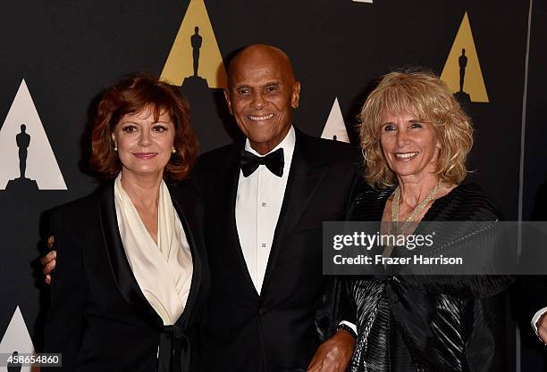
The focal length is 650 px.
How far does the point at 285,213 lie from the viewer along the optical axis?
2.24 metres

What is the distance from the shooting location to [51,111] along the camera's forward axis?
2.78 m

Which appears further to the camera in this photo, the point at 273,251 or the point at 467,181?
the point at 467,181

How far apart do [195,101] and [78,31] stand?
60 centimetres

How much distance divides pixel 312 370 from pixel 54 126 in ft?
5.09

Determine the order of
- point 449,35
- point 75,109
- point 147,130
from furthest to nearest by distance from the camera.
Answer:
1. point 449,35
2. point 75,109
3. point 147,130

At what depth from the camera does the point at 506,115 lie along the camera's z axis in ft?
12.3

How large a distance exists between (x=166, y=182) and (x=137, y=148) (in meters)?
0.28

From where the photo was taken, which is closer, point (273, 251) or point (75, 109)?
point (273, 251)

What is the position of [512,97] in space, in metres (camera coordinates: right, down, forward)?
(1.38, -0.51, 3.74)

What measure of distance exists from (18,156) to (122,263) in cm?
101

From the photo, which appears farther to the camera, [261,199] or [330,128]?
[330,128]

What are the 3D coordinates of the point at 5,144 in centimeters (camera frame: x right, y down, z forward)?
(-113, -17, 272)

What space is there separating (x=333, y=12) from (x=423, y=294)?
1791 millimetres

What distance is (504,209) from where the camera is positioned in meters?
3.74

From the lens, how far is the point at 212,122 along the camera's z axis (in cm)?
305

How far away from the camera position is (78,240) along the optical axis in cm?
204

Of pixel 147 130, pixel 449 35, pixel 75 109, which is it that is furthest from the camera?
pixel 449 35

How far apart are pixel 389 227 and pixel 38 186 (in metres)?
1.54

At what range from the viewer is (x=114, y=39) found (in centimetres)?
285

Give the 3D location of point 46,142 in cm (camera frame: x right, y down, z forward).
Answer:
(-98, -19, 278)

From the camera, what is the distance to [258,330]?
221 cm

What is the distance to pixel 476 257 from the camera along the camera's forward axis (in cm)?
195
